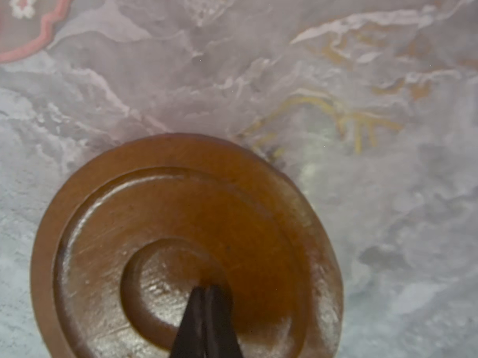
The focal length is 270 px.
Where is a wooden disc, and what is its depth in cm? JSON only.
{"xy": [177, 214], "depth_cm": 9.2}
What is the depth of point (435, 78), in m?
0.083
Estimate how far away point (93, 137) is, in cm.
9.9
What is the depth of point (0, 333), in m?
0.114
